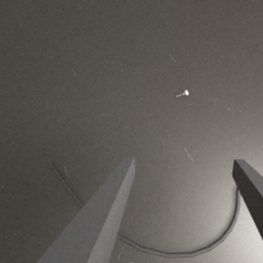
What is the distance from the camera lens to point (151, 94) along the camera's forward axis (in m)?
0.299

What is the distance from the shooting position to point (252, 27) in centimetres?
30.4

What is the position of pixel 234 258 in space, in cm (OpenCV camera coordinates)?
(11.2, 14.1, 19.4)

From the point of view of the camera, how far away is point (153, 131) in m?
0.275

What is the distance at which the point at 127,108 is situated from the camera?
30.0cm

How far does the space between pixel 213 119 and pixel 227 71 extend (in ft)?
0.288

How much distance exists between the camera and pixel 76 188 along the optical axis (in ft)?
0.890

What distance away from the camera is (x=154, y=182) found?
0.812 ft

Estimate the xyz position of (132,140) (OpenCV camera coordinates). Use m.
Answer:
(0.003, 0.013, 0.277)

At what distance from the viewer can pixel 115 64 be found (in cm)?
33.8

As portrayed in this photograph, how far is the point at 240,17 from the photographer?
318mm

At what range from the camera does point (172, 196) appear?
23.5 cm

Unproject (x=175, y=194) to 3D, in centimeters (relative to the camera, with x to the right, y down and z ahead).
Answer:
(5.6, 8.0, 23.5)
